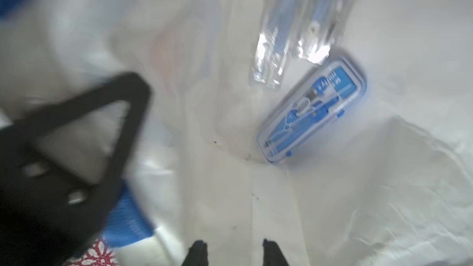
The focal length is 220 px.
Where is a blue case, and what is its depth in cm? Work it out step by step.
Position in the image: (333, 86)
Edge pixels: (291, 92), (324, 125)
Size in pixels = √((324 - 291)² + (125 - 92)²) = 47 px
True size ≈ 5.0 cm
Distance = focal length × true size / size in pixels = 220 × 5.0 / 47 = 23.4 cm
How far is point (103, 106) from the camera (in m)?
0.115
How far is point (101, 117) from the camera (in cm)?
12.0
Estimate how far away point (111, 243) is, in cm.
13.3
